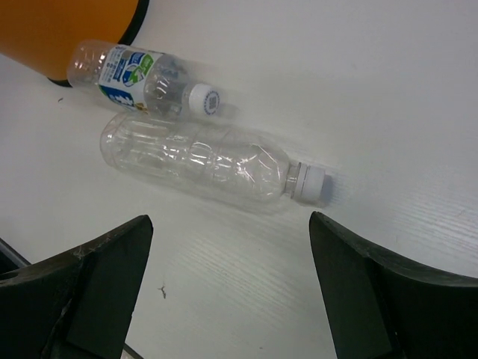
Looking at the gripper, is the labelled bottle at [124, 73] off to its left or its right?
left
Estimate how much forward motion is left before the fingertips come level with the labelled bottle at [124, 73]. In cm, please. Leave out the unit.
19.5
